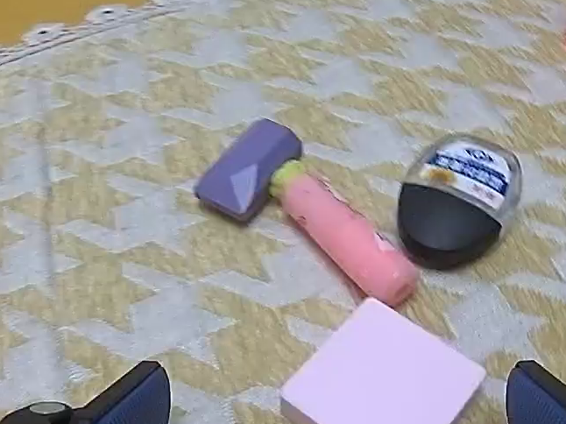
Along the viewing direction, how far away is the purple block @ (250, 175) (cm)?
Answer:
Approximately 21.9 cm.
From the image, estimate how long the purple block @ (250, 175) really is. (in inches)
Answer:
Approximately 1.5 in.
